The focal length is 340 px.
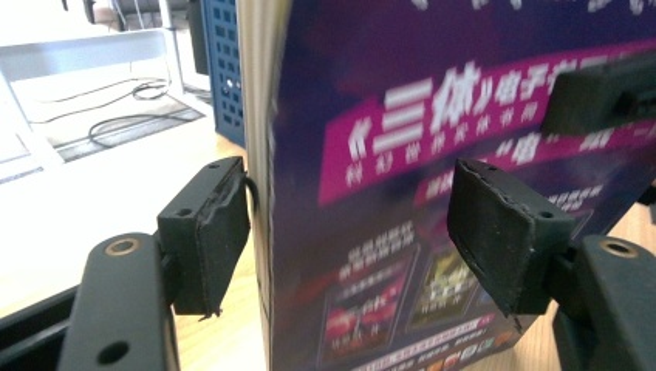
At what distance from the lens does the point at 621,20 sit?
108 millimetres

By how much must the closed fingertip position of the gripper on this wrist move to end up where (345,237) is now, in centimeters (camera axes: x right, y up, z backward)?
(0.1, -2.2, -0.7)

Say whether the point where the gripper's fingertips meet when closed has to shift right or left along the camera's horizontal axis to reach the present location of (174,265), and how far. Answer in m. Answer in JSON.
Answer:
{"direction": "left", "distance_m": 0.038}

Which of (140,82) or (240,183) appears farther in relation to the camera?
(140,82)

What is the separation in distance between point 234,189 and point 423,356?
0.536ft

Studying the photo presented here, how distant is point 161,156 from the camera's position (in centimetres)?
40.8

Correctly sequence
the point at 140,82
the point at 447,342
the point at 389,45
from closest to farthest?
the point at 389,45 → the point at 447,342 → the point at 140,82

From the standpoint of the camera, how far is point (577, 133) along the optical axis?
0.369 feet

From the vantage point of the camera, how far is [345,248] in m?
0.117

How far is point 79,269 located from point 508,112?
0.318 metres

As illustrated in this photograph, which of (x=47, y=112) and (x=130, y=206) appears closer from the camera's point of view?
(x=130, y=206)

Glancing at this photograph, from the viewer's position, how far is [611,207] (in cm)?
17.2

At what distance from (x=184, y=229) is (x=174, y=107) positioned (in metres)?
1.932

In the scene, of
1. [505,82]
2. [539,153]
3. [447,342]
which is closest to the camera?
[505,82]

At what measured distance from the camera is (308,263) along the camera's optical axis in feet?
0.375

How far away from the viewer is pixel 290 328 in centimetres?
12.9

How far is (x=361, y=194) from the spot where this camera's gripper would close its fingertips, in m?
0.009

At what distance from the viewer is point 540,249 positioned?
6.6 centimetres

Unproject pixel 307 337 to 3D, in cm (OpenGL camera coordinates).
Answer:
(-0.9, -6.2, -13.7)

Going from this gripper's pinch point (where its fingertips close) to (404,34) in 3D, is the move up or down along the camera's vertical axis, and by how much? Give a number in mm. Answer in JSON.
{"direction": "up", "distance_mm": 34}

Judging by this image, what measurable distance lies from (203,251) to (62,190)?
364mm

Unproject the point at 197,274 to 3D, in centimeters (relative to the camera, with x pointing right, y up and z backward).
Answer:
(-2.9, -2.0, -7.5)

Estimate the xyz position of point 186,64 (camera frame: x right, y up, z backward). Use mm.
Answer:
(-857, 737, -2022)

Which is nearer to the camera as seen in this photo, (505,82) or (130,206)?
(505,82)

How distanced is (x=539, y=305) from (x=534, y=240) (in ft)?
0.058

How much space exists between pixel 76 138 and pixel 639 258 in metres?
1.845

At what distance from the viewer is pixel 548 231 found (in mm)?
65
